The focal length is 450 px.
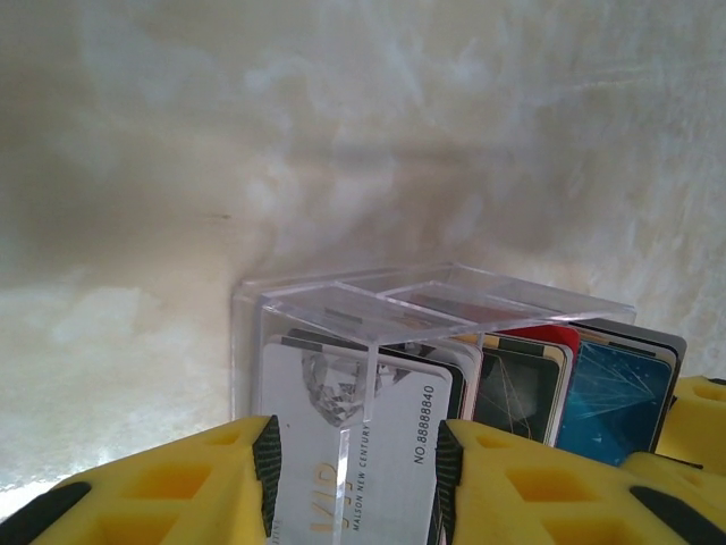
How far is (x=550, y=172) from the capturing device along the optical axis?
0.210 m

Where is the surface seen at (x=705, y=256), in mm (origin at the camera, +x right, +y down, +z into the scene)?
(292, -17, 369)

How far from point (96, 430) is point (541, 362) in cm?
12.6

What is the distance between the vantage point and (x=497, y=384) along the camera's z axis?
135 millimetres

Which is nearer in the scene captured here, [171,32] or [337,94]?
[171,32]

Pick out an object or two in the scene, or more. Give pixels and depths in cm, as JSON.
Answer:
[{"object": "pale card", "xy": [353, 444], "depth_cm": 13.2}]

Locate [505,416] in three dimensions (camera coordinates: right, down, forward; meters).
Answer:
(0.046, 0.043, 0.136)

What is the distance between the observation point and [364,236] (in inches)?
6.13

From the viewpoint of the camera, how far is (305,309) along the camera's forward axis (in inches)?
5.41

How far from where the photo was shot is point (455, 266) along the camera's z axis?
0.615ft

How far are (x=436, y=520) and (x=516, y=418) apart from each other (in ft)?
0.127

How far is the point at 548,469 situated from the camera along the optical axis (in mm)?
69

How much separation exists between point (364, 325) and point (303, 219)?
0.038 metres

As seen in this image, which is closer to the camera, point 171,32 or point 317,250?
point 171,32

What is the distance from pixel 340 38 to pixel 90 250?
91 mm

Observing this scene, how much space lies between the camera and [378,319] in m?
0.136

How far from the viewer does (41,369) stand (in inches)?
4.28

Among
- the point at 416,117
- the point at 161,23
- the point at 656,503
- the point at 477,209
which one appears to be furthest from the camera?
the point at 477,209
